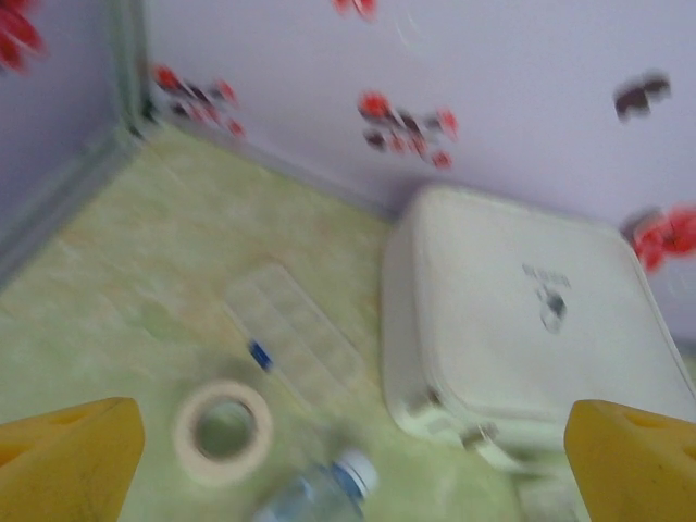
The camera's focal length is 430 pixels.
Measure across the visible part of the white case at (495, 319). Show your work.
Real span ~ 26.6 cm
Edges: (383, 319), (661, 319)
Apparent span = 661 - 383 = 278 px
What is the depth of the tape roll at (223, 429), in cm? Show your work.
Real span ~ 6.6 cm
Edges: (193, 395), (252, 470)
Apparent span = sqrt((252 - 193)**2 + (470 - 395)**2) = 95 px
Distance = focal length * real span / apparent span = 430 * 6.6 / 95 = 29.9 cm
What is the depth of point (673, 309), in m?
0.521
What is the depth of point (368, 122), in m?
0.451
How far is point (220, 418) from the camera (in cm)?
33.1
